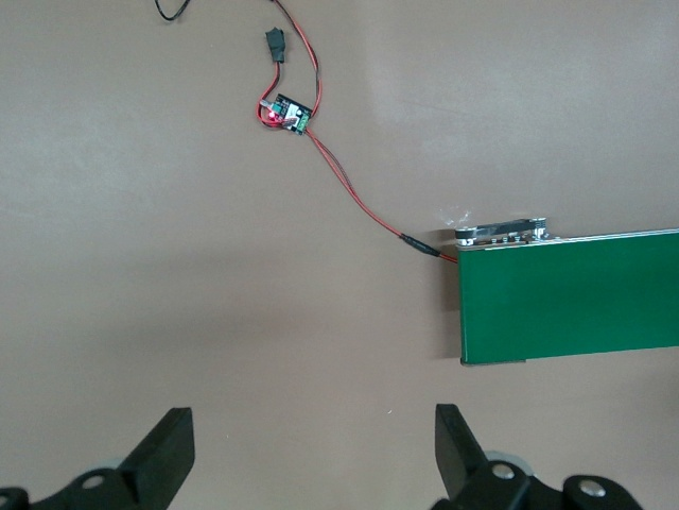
Along the camera's viewing axis, the spot at x=441, y=82 is 52.6 cm out.
How much farther the spot at x=509, y=456 is than the spot at x=175, y=442 from the camera: 49.8 cm.
Of the spot at x=616, y=116 and the spot at x=588, y=438, the one in front from the camera's view is the spot at x=616, y=116.
From the viewpoint of this photo, the spot at x=630, y=19 is 51.0 cm away.
